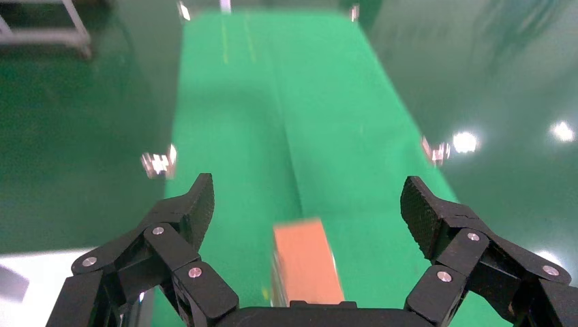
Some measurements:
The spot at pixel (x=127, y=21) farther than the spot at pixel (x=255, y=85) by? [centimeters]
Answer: by 127 centimeters
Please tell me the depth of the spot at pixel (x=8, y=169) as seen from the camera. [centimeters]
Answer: That's 134 centimeters.
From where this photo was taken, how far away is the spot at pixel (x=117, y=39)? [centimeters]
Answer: Approximately 196 centimeters.
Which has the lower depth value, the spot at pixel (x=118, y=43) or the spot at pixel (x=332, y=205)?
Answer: The spot at pixel (x=332, y=205), by the look of it.
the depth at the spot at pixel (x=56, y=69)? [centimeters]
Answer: Around 175 centimeters.
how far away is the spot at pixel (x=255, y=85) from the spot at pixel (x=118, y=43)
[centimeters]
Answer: Looks like 163 centimeters.
